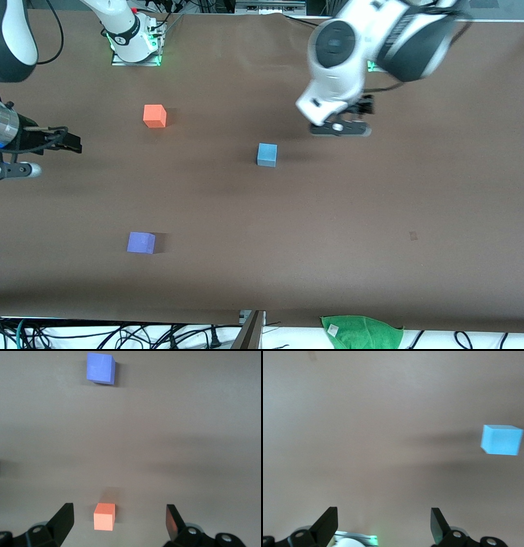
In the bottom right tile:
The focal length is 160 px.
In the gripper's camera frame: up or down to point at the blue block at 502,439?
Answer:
up
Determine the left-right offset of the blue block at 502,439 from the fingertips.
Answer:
25.8 centimetres to the right
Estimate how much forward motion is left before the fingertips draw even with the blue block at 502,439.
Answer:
~20.3 centimetres
